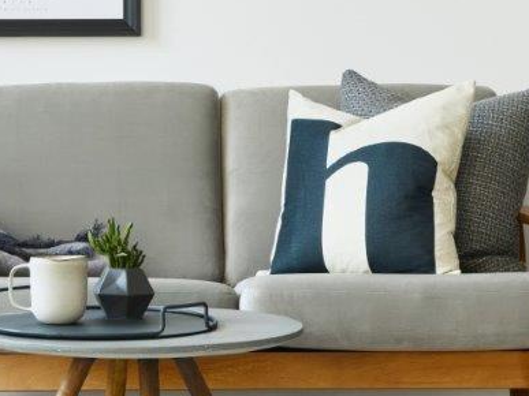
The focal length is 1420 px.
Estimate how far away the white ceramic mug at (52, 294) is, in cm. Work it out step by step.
Endpoints: (7, 290), (87, 290)
Actual size ≈ 13.3 cm
Size in the image = 87 - 7 = 80 px
Depth = focal length · actual size / size in the image = 1420 · 13.3 / 80 = 236.1 cm
